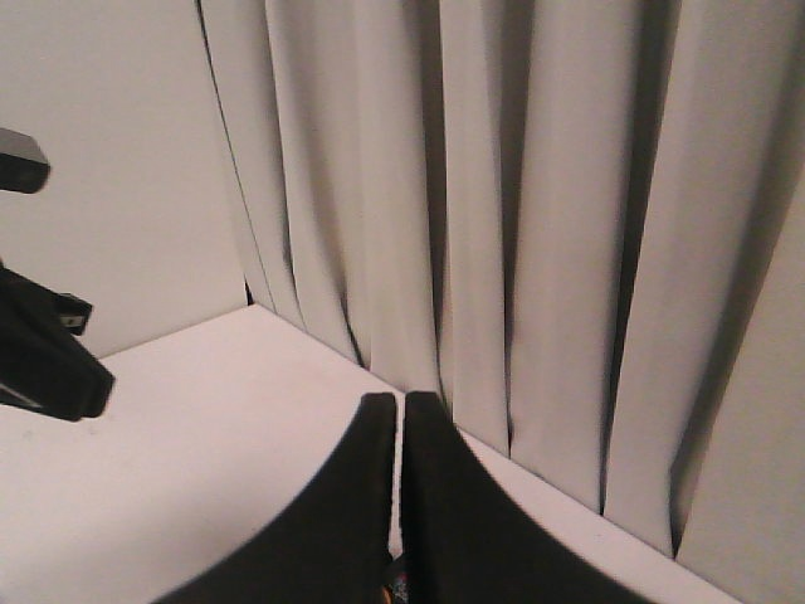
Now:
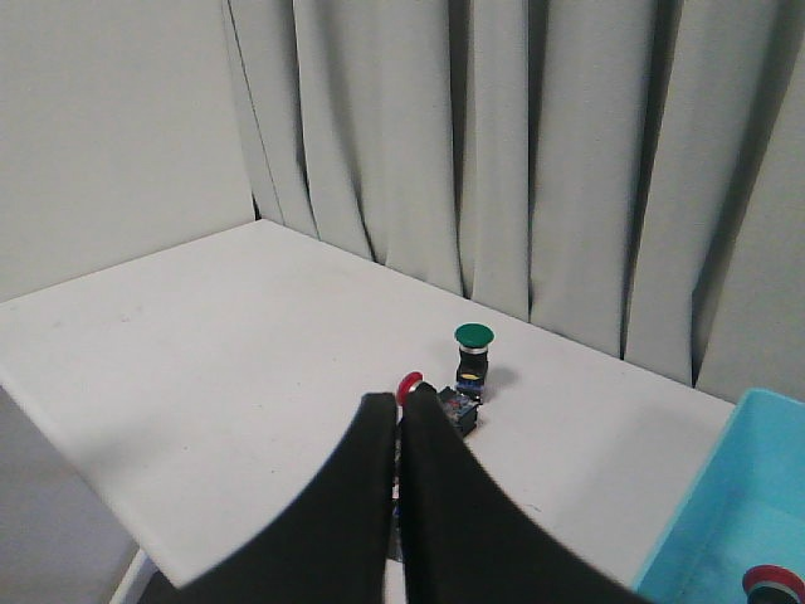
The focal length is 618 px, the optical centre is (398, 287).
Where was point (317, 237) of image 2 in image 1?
[305, 330]
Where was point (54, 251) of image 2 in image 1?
hidden
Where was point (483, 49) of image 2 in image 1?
[453, 185]
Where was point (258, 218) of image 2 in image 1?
[250, 303]
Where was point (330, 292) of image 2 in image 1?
[306, 403]
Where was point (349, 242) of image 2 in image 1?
[334, 340]
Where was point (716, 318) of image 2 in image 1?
[697, 493]
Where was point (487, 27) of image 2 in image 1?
[457, 164]
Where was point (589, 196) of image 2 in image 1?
[562, 345]
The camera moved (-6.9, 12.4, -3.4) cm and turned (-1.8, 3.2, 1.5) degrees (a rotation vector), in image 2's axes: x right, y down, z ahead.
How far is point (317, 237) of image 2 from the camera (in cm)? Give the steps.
Match in image 1: (305, 330)
Lens distortion: small
With the camera's turn undone = (305, 330) rotated by (1.8, -3.2, -1.5) degrees = (270, 314)
Parallax in y = 314 - 237 = 77 px
Pixels from centre = 314 - 287 = 27 px
Depth = (focal length × move down - pixels from centre × move ahead) / parallax = (618 × 12.4 - 27 × (-3.4)) / 77 = (7663.2 - (-91.8)) / 77 = 7755 / 77 = 100.7 cm
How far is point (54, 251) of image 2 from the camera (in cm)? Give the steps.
Match in image 1: hidden, so can't triangulate
Estimated depth ≈ 85.9 cm
